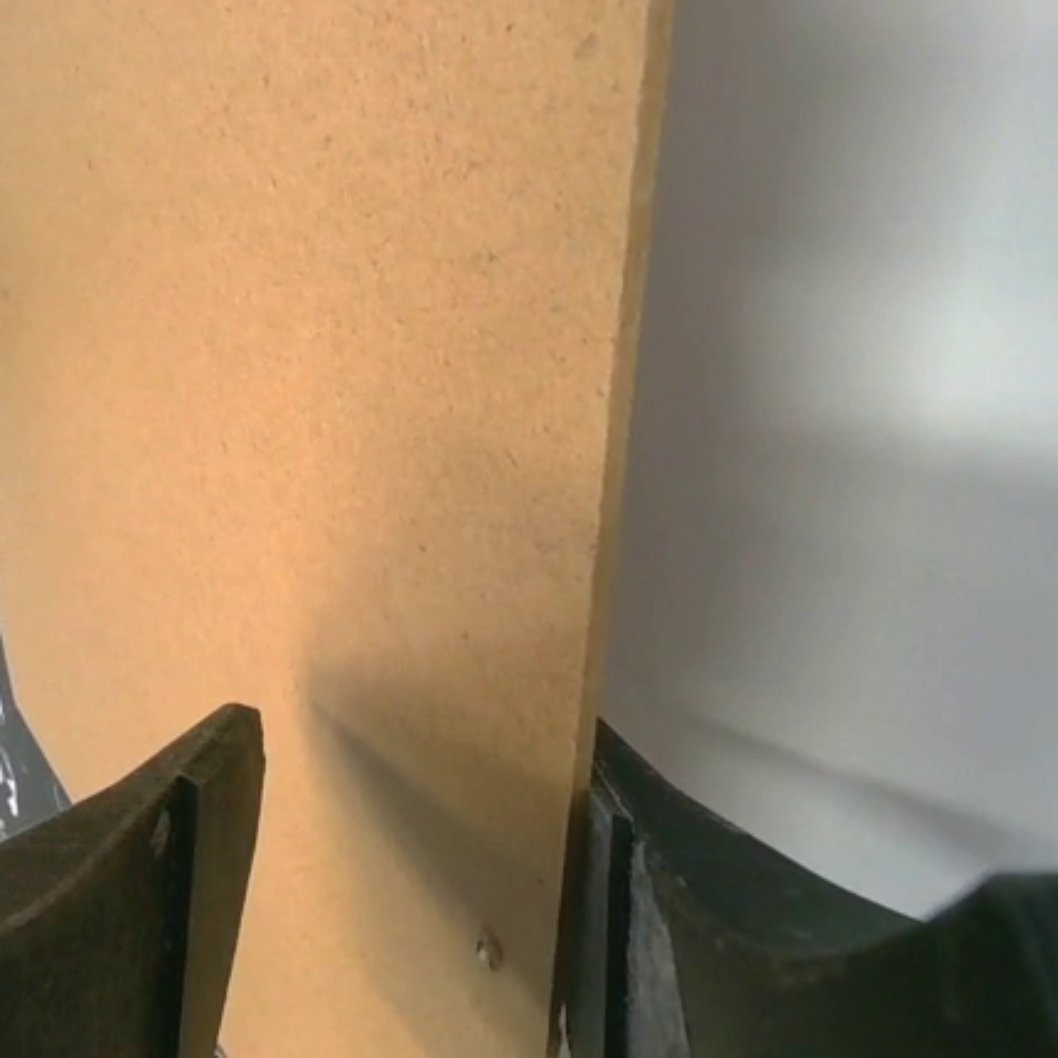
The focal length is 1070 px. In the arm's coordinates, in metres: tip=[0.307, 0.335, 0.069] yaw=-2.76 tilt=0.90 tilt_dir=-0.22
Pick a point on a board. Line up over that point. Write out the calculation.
Board: at (286, 207)
Where the gripper would land: (395, 727)
Gap right in the image: about -0.018 m
Gap up in the image: about 0.068 m
Image right, in the arm's axes = (cos(yaw), sin(yaw)) = (cos(-2.76), sin(-2.76)) = (-0.928, -0.372)
Image up, in the arm's axes = (-sin(yaw), cos(yaw)) = (0.372, -0.928)
Move = gap right * image right + gap up * image up = -0.018 * (-0.928, -0.372) + 0.068 * (0.372, -0.928) = (0.042, -0.056) m
Goal = tip + move = (0.307, 0.335) + (0.042, -0.056) = (0.349, 0.279) m
Length of the move = sqrt(0.042^2 + (-0.056)^2) = 0.070 m
Lined up to begin with (within 0.02 m)? 0.070 >= 0.02, so no
